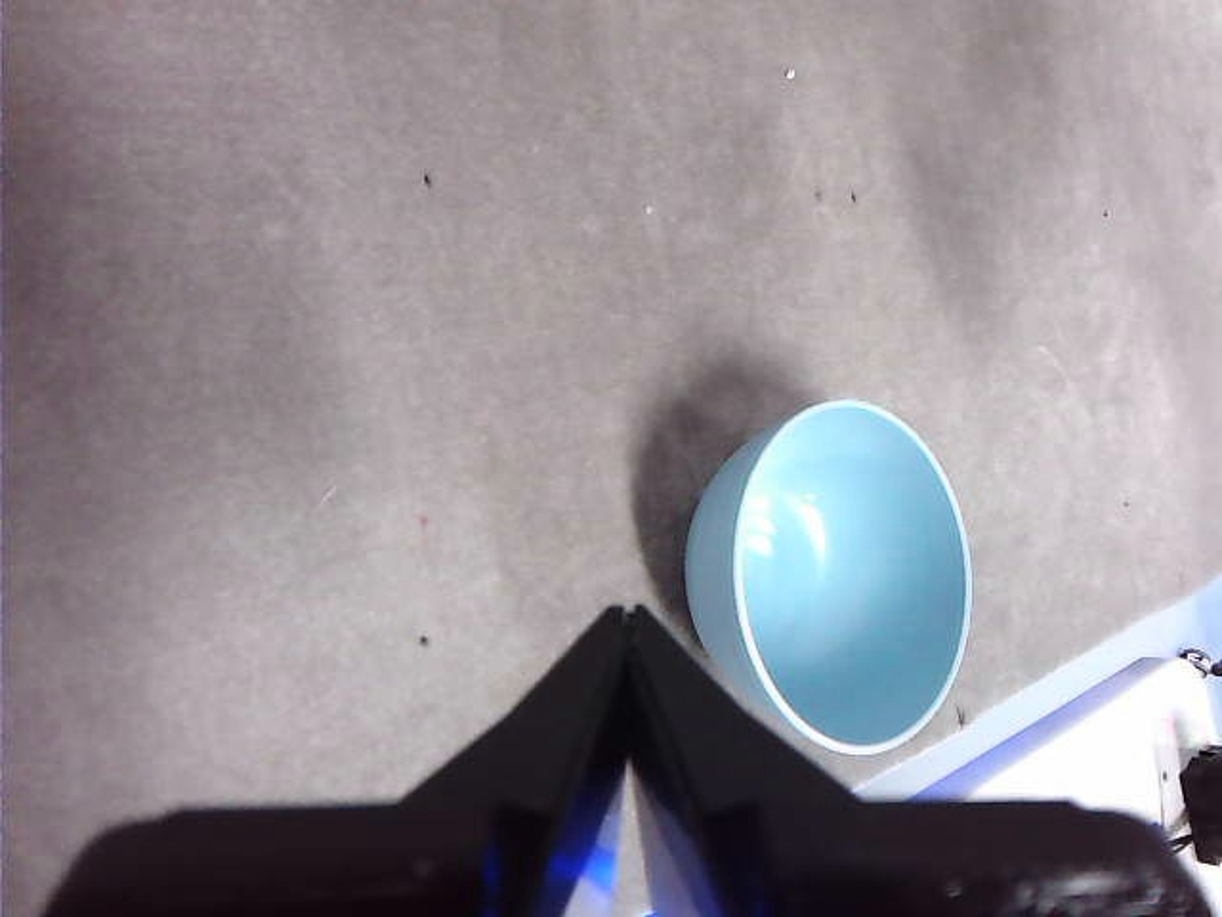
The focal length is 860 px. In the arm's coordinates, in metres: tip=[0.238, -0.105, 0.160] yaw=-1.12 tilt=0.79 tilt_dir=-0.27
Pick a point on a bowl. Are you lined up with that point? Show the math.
Bowl: pixel (831, 575)
Spot straight below the gripper: (334, 657)
Gap right in the picture ≈ 0.195 m
Gap up in the picture ≈ 0.029 m
Picture right, in the arm's axes = (cos(yaw), sin(yaw)) = (cos(-1.12), sin(-1.12)) = (0.436, -0.900)
Picture up, in the arm's axes = (-sin(yaw), cos(yaw)) = (0.900, 0.436)
Move = gap right * picture right + gap up * picture up = 0.195 * (0.436, -0.900) + 0.029 * (0.900, 0.436) = (0.111, -0.163) m
Goal = tip + move = (0.238, -0.105) + (0.111, -0.163) = (0.349, -0.268) m
Distance to move = sqrt(0.111^2 + (-0.163)^2) = 0.197 m
Lined up (within 0.02 m)? 0.197 >= 0.02, so no
